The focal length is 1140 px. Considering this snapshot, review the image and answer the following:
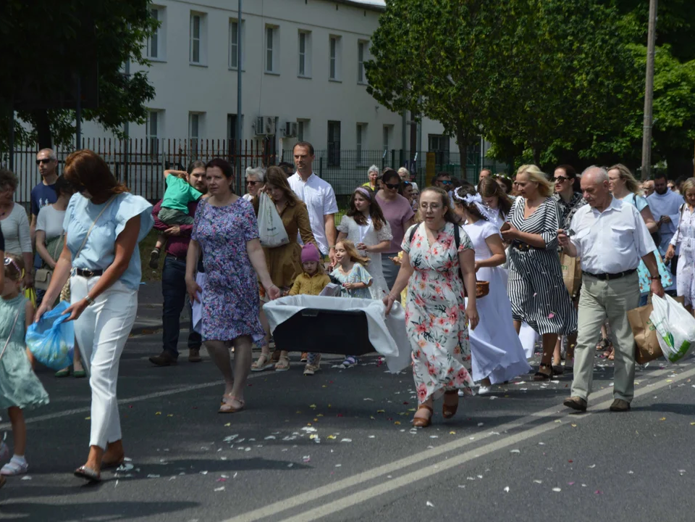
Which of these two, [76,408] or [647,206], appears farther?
[647,206]

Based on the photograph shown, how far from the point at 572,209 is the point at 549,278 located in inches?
33.6

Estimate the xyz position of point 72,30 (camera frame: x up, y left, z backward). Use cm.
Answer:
(254, 302, -1262)

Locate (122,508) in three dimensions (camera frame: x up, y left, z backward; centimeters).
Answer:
(-122, 111, -567)

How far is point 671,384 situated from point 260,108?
37.2 meters

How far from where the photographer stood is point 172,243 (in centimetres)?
1083

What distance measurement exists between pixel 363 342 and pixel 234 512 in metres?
2.71

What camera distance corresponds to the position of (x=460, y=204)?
9461mm

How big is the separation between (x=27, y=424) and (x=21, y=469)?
4.72 ft

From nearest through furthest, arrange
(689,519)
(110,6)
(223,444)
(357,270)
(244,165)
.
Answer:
(689,519) → (223,444) → (357,270) → (110,6) → (244,165)

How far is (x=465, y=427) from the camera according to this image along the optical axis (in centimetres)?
789

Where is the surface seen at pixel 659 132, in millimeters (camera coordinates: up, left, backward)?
(4939, -11978, -43892)

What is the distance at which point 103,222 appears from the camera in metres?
6.44

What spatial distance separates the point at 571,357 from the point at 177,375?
145 inches

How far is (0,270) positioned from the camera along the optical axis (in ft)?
18.0

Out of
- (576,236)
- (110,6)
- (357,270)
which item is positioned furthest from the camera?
(110,6)

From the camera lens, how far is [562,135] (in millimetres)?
42865

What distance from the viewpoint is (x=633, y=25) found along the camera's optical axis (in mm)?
43433

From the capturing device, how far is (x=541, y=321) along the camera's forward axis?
10.1 m

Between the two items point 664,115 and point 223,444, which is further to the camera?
point 664,115

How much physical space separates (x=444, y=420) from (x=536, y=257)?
2.50m

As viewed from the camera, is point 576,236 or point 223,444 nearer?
point 223,444

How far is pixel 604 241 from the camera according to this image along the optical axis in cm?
851
